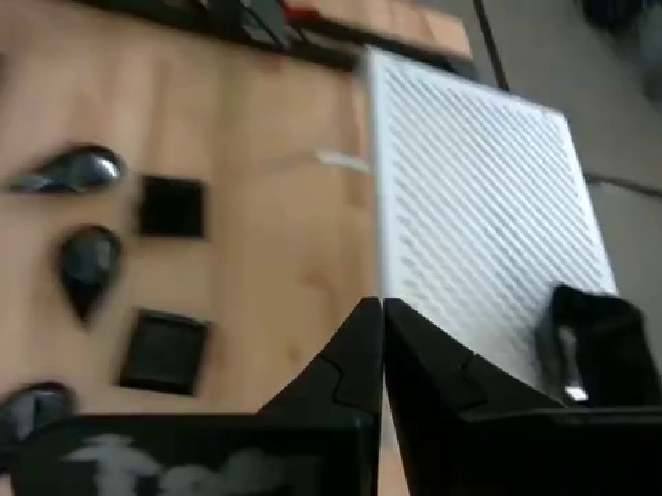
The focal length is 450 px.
Q: Which is farther out, pixel (175, 172) or pixel (604, 138)?
A: pixel (604, 138)
Q: What is the depth value of pixel (291, 376)? Give it in cm.
A: 40.9
Q: How far does the camera sit from pixel (596, 90)? Give it in cm.
A: 239.1
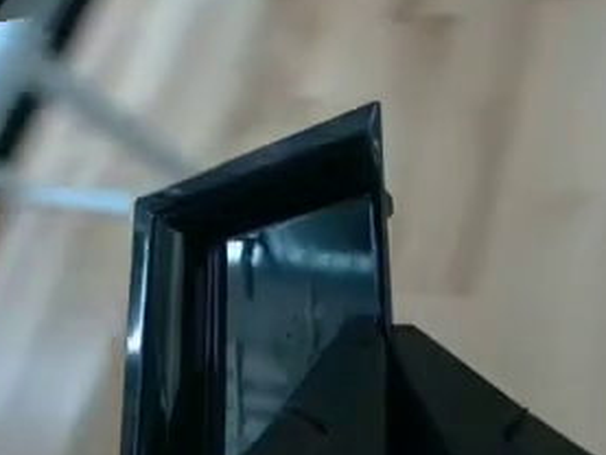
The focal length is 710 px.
Q: Which is farther out, pixel (243, 427) or pixel (40, 447)?
A: pixel (40, 447)
Q: What is the depth value of pixel (305, 47)? Give it in cm.
A: 42.0
Q: How far does the camera sit from pixel (187, 429)? Give it in cm.
A: 13.2
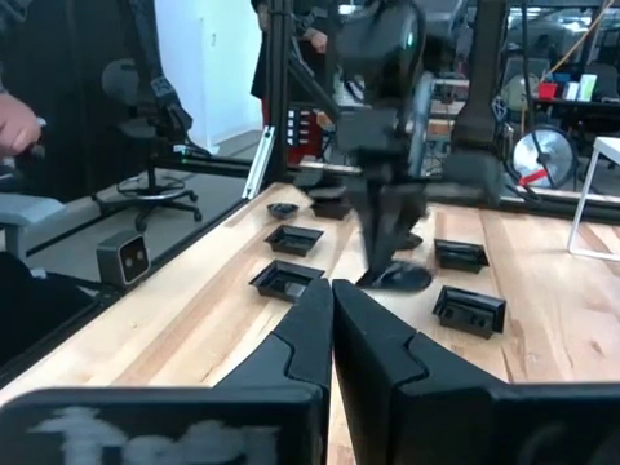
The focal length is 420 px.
Q: Which is farther out, pixel (349, 376) or pixel (438, 252)?
A: pixel (438, 252)
Q: What is the depth value of pixel (456, 178)? Give it in cm.
A: 34.8
Q: How far does the camera sit from pixel (335, 247)? Give it in cm.
A: 55.8
